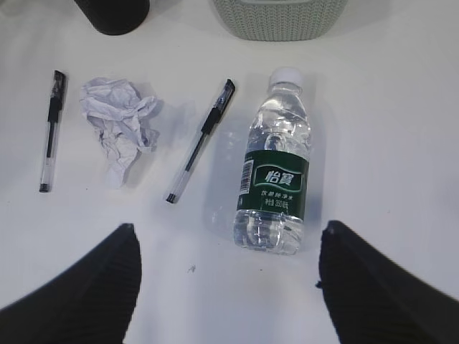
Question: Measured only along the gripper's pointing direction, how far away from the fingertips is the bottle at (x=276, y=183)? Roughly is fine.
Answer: 6 inches.

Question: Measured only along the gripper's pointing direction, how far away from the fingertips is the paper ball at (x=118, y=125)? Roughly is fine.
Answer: 9 inches.

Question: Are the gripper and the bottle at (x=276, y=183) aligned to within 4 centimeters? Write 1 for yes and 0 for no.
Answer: 0

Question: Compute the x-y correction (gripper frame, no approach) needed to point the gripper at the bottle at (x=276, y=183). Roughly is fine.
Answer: 2 inches right, then 3 inches down.

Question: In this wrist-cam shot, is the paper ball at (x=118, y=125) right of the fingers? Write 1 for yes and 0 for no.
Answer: 0

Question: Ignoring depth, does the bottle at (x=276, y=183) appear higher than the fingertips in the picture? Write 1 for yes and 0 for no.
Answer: 1.

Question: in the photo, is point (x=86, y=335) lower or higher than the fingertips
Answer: Lower.

